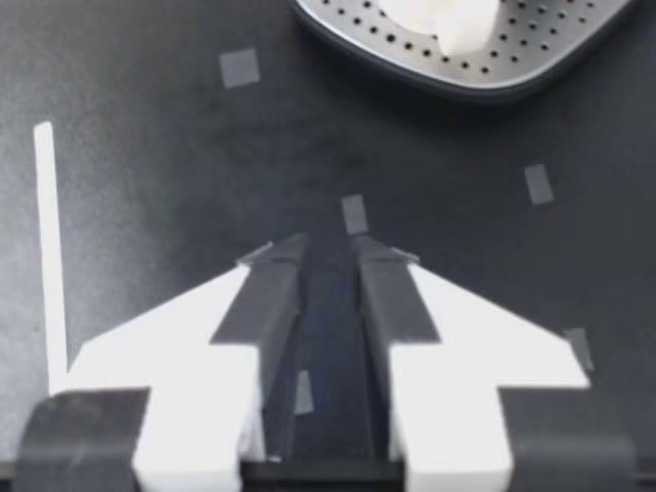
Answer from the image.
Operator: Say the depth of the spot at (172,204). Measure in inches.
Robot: Around 13.0 inches.
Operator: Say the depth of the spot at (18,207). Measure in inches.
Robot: Around 13.2 inches.
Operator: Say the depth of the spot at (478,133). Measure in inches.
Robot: Around 12.7 inches.
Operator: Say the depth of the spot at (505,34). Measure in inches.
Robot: Around 11.6 inches.
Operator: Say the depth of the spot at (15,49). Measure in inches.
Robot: Around 13.9 inches.
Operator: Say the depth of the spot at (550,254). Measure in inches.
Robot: Around 12.1 inches.
